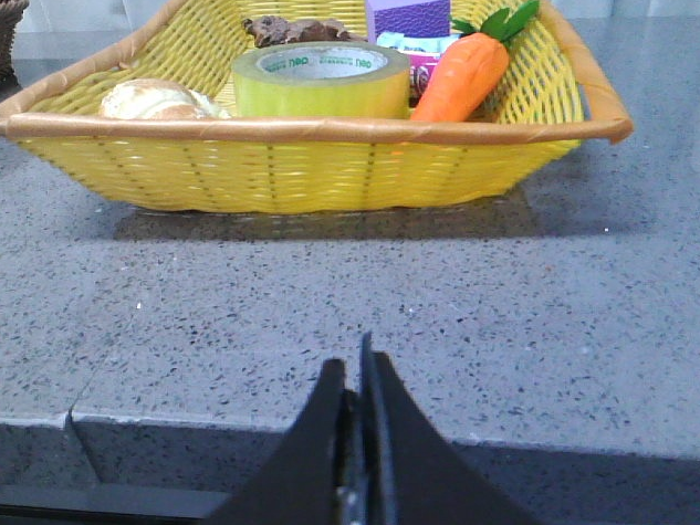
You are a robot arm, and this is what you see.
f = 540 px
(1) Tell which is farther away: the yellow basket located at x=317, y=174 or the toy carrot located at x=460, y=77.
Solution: the toy carrot
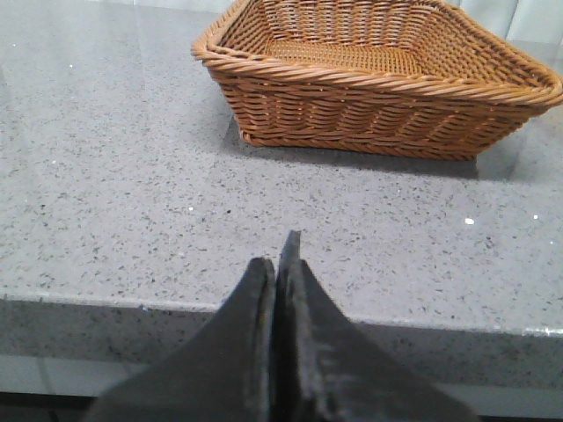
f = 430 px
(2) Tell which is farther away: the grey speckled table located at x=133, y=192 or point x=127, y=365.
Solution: the grey speckled table located at x=133, y=192
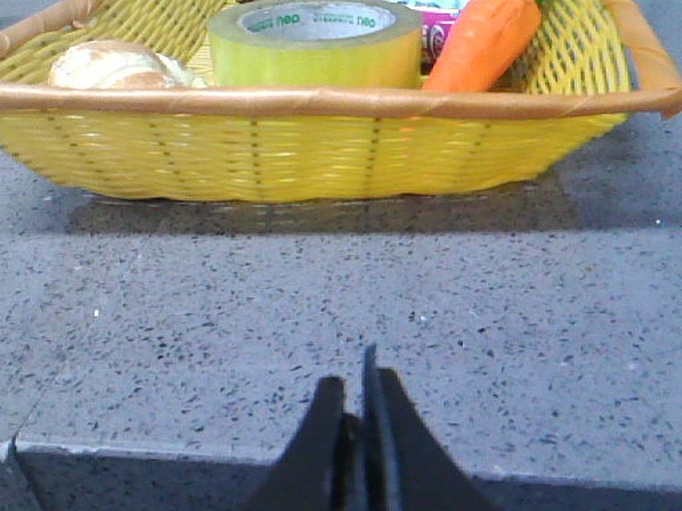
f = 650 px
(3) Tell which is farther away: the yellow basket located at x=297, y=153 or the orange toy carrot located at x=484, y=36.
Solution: the orange toy carrot
